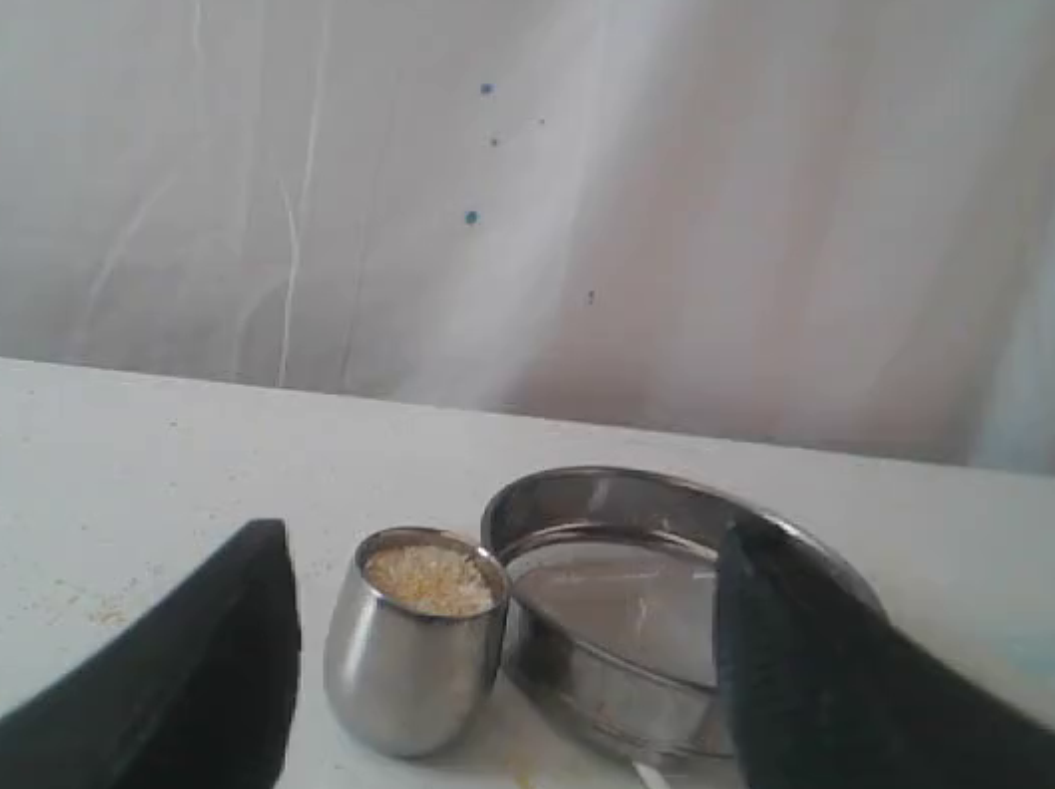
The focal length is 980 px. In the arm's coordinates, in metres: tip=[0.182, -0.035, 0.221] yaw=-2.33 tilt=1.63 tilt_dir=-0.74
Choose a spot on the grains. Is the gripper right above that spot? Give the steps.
Grains: at (431, 580)
Going straight down, the gripper lands: below the picture
Gap right in the picture ≈ 0.017 m
Gap up in the picture ≈ 0.260 m
Picture right, in the arm's axes = (cos(yaw), sin(yaw)) = (cos(-2.33), sin(-2.33)) = (-0.688, -0.725)
Picture up, in the arm's axes = (-sin(yaw), cos(yaw)) = (0.725, -0.688)
Move = gap right * picture right + gap up * picture up = 0.017 * (-0.688, -0.725) + 0.260 * (0.725, -0.688) = (0.177, -0.191) m
Target = tip + move = (0.182, -0.035) + (0.177, -0.191) = (0.359, -0.226) m
Distance to move = sqrt(0.177^2 + (-0.191)^2) = 0.260 m
Lined up (within 0.02 m)? 0.260 >= 0.02, so no
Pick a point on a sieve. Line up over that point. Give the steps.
Sieve: at (637, 632)
Going straight down, the gripper lands: below the picture
Gap right in the picture ≈ 0.139 m
Gap up in the picture ≈ 0.351 m
Picture right, in the arm's axes = (cos(yaw), sin(yaw)) = (cos(-2.33), sin(-2.33)) = (-0.688, -0.725)
Picture up, in the arm's axes = (-sin(yaw), cos(yaw)) = (0.725, -0.688)
Move = gap right * picture right + gap up * picture up = 0.139 * (-0.688, -0.725) + 0.351 * (0.725, -0.688) = (0.159, -0.342) m
Target = tip + move = (0.182, -0.035) + (0.159, -0.342) = (0.341, -0.377) m
Distance to move = sqrt(0.159^2 + (-0.342)^2) = 0.377 m
Lined up before the move (within 0.02 m)? 0.377 >= 0.02, so no
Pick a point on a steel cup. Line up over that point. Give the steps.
Steel cup: at (413, 672)
Going straight down, the gripper lands: below the picture
Gap right in the picture ≈ 0.016 m
Gap up in the picture ≈ 0.220 m
Picture right, in the arm's axes = (cos(yaw), sin(yaw)) = (cos(-2.33), sin(-2.33)) = (-0.688, -0.725)
Picture up, in the arm's axes = (-sin(yaw), cos(yaw)) = (0.725, -0.688)
Move = gap right * picture right + gap up * picture up = 0.016 * (-0.688, -0.725) + 0.220 * (0.725, -0.688) = (0.148, -0.163) m
Target = tip + move = (0.182, -0.035) + (0.148, -0.163) = (0.330, -0.198) m
Distance to move = sqrt(0.148^2 + (-0.163)^2) = 0.220 m
Lined up before the move (within 0.02 m)? 0.220 >= 0.02, so no
